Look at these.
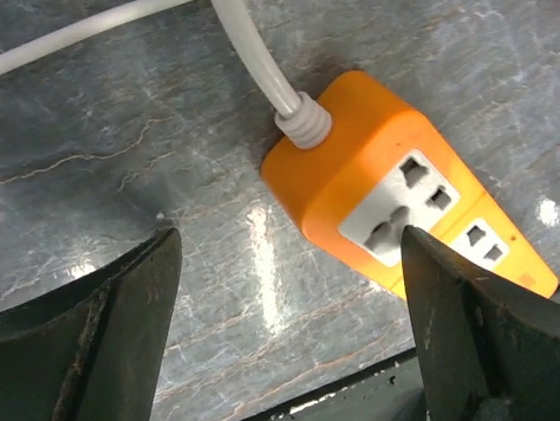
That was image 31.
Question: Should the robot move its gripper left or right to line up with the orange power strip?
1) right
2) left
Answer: 1

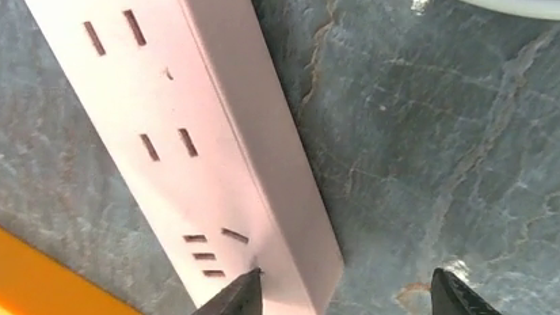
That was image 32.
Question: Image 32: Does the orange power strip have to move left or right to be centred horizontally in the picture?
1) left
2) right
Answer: 2

